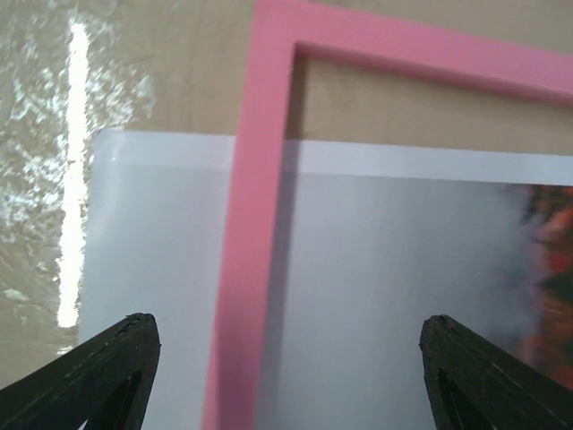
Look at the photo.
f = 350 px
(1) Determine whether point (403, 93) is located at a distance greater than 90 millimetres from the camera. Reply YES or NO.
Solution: YES
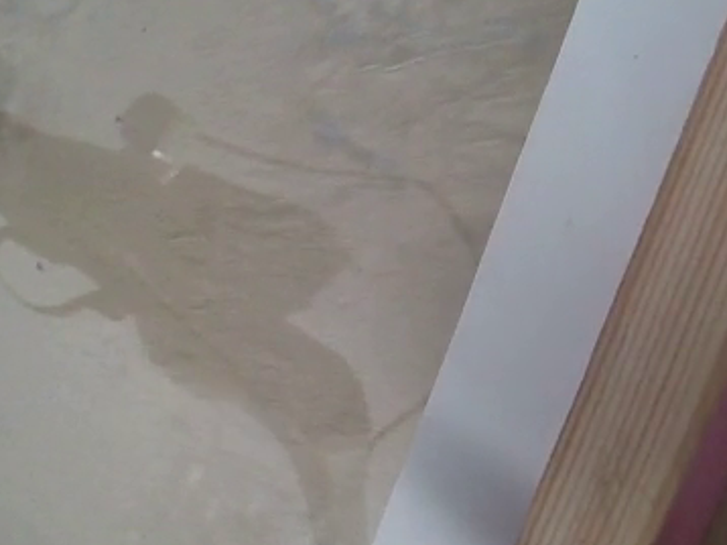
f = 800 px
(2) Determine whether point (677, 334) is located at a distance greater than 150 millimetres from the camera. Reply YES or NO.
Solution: NO
